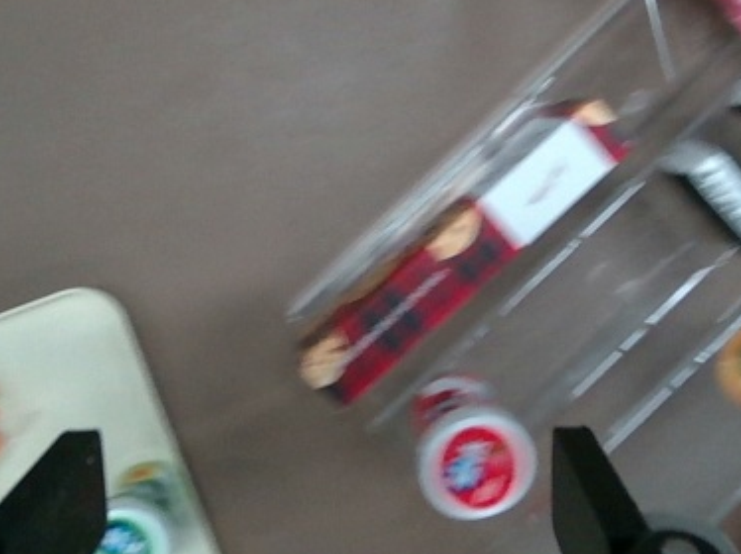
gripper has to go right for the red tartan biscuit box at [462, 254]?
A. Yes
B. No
A. Yes
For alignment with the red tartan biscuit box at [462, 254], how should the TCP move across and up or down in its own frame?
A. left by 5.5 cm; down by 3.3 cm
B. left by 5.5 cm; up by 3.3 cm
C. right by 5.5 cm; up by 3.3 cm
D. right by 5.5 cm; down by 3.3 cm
D. right by 5.5 cm; down by 3.3 cm
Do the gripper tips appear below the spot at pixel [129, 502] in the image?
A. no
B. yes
A. no
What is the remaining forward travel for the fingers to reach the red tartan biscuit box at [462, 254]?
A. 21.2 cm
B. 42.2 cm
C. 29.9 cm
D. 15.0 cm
C. 29.9 cm
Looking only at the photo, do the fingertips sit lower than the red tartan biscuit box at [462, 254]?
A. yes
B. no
A. yes
